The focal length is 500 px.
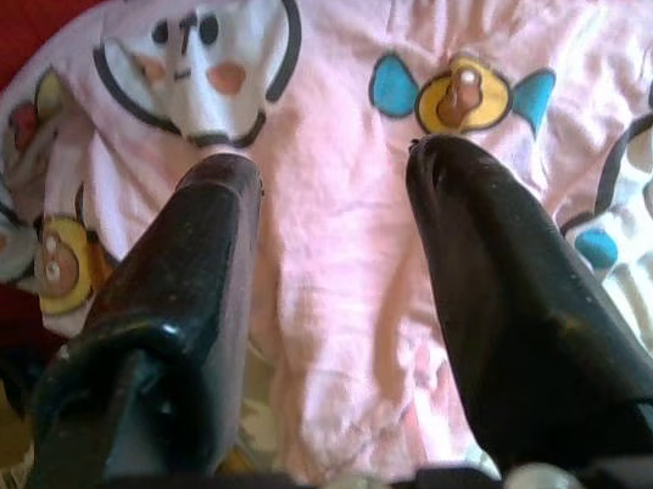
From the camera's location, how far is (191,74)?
33.8 cm

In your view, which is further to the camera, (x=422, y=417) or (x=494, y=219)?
(x=422, y=417)

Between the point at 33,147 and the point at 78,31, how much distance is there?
10.7 cm

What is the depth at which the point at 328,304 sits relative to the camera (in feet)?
0.964

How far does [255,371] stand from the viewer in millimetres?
341

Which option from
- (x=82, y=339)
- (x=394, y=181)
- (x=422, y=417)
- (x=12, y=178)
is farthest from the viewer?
(x=12, y=178)

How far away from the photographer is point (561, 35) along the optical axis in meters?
0.338

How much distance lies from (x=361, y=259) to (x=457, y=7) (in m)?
0.224

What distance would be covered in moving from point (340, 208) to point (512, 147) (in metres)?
0.118

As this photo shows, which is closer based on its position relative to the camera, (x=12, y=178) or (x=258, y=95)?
(x=258, y=95)

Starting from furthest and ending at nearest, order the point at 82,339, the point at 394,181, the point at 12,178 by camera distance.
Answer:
the point at 12,178, the point at 394,181, the point at 82,339

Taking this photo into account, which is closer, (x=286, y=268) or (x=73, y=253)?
(x=286, y=268)

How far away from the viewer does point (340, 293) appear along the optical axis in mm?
297

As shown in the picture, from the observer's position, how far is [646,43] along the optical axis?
1.124 feet

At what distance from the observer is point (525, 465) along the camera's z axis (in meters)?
0.081

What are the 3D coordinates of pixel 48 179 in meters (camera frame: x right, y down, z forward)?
(-0.214, -0.050, 0.373)

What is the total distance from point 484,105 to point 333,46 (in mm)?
116

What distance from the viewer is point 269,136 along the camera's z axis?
0.326m

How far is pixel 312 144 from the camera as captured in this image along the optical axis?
0.323 m

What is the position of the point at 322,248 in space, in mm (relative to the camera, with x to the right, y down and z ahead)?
(-3, 3, 303)

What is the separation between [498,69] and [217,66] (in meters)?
0.197

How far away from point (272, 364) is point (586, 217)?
0.760ft

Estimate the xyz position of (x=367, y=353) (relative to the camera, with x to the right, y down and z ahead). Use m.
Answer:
(0.024, 0.064, 0.289)
